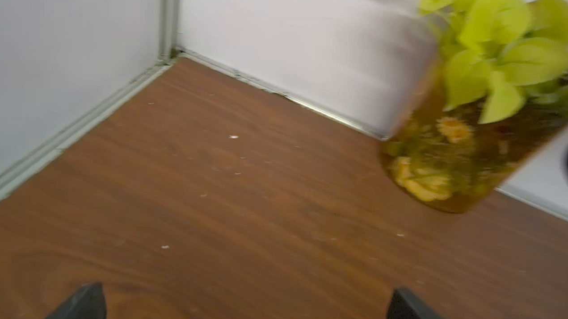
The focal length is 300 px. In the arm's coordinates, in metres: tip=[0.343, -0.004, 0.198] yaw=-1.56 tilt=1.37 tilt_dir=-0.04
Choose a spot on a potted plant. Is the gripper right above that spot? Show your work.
Potted plant: at (515, 79)
Where the gripper would land: below the image
Error right in the image ≈ 0.225 m
Error up in the image ≈ 0.168 m
Image right, in the arm's axes = (cos(yaw), sin(yaw)) = (cos(-1.56), sin(-1.56)) = (0.011, -1.000)
Image up, in the arm's axes = (-sin(yaw), cos(yaw)) = (1.000, 0.011)
Move = error right * image right + error up * image up = 0.225 * (0.011, -1.000) + 0.168 * (1.000, 0.011) = (0.170, -0.223) m
New position = tip + move = (0.343, -0.004) + (0.170, -0.223) = (0.513, -0.227) m
Distance to move = sqrt(0.170^2 + (-0.223)^2) = 0.280 m
Lined up (within 0.02 m)? 0.280 >= 0.02, so no
